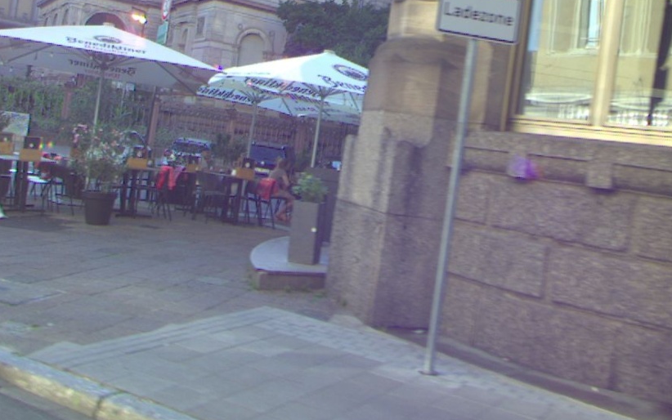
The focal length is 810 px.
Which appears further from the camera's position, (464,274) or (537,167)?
(464,274)

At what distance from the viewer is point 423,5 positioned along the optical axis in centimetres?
698

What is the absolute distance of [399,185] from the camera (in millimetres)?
6761

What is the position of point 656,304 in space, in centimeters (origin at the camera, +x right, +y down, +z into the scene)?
(222, 62, 556)

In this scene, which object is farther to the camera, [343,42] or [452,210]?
[343,42]

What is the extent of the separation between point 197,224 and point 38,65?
517cm

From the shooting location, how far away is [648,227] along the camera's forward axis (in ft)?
18.4

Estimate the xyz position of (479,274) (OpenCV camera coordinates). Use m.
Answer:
(1.17, 0.49, 6.55)

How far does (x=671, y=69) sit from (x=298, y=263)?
27.3ft

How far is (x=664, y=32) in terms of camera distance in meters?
13.1

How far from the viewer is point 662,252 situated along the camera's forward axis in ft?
18.2

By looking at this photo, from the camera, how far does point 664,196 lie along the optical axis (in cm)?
557

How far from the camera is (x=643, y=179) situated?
556cm

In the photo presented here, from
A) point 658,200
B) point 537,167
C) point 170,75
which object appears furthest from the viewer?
point 170,75

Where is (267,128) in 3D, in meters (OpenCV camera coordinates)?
(-3.55, -4.12, 42.29)

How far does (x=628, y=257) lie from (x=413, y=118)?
2.13 m

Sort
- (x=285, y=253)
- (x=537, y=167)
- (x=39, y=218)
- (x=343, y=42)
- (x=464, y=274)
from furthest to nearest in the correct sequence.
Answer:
(x=343, y=42) → (x=39, y=218) → (x=285, y=253) → (x=464, y=274) → (x=537, y=167)

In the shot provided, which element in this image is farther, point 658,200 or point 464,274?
point 464,274

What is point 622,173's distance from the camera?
5651mm

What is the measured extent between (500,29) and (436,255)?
223 cm

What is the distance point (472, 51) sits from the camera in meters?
7.09

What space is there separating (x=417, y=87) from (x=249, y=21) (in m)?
35.7

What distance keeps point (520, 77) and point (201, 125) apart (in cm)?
3472
